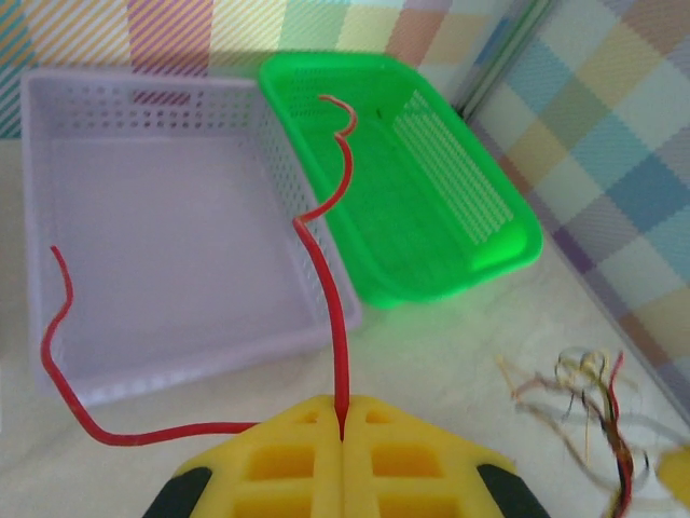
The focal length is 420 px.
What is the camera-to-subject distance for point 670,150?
58.2cm

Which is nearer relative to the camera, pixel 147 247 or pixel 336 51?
pixel 147 247

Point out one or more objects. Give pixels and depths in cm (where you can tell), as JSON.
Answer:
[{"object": "red cable", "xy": [333, 297]}, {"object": "desk", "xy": [453, 351], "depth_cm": 49.9}, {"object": "purple basket", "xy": [140, 97], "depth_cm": 47.3}]

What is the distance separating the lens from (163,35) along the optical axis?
46.1 centimetres

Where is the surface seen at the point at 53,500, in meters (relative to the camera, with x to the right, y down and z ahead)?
(-0.212, 0.178, 0.311)

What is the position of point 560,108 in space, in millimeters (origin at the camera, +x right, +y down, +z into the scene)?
(366, -251, 695)

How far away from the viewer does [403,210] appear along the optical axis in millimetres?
593

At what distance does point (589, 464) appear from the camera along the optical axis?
475 mm

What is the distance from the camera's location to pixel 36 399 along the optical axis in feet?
1.116

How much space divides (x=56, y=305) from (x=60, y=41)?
0.272 meters

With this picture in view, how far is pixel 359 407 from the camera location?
84 mm

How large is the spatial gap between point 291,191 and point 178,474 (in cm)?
43.7

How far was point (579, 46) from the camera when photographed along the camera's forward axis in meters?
0.648

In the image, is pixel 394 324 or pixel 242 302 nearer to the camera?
pixel 242 302

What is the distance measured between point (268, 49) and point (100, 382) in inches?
17.20

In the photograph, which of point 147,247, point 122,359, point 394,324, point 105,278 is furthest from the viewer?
point 394,324

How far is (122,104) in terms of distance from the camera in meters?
0.470

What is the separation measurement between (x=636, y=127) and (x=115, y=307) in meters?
0.719
